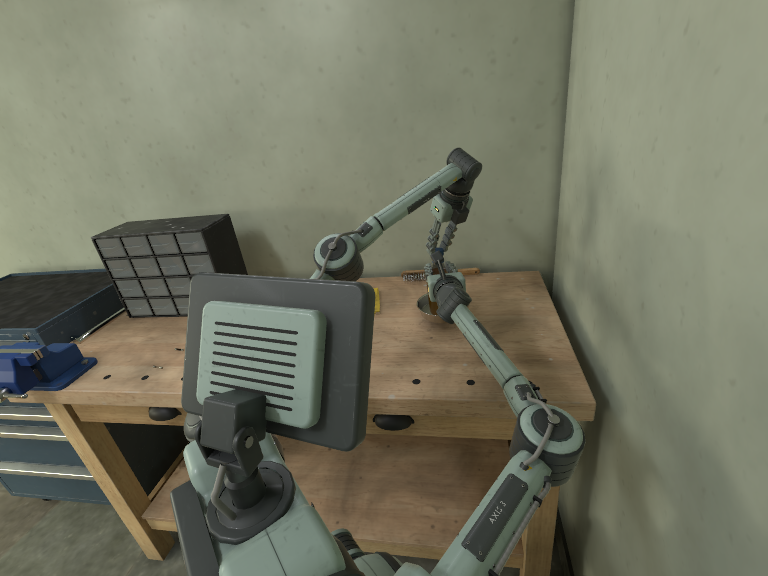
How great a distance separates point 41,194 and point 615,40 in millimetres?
1931

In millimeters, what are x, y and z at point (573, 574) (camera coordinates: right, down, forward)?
(576, 871, 1184)

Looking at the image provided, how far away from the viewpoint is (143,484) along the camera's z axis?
1.53m

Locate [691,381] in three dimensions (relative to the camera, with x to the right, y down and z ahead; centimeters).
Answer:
(41.5, 12.6, 52.6)

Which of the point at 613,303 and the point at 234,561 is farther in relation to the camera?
the point at 613,303

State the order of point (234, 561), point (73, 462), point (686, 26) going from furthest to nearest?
point (73, 462) > point (686, 26) > point (234, 561)

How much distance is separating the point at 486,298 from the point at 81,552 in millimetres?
1857

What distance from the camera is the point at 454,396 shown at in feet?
2.71

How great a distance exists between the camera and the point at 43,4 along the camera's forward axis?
1.19 m

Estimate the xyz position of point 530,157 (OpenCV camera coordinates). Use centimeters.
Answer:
(43.7, -38.9, 116.2)

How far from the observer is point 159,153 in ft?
4.43

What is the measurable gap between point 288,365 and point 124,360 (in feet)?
3.11

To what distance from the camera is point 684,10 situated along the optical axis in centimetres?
51.3

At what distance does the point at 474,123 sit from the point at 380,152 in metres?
0.29

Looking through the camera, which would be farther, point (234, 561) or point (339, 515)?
point (339, 515)

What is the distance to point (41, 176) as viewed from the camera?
4.834 feet

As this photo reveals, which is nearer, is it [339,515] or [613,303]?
[613,303]

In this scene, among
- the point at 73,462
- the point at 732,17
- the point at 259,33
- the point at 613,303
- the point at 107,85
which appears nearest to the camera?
the point at 732,17

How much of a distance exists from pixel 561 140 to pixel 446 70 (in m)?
0.39

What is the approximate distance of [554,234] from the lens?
49.40 inches

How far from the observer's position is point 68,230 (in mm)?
1568

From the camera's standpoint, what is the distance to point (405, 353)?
0.98 meters

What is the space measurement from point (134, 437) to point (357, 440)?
1.48 metres
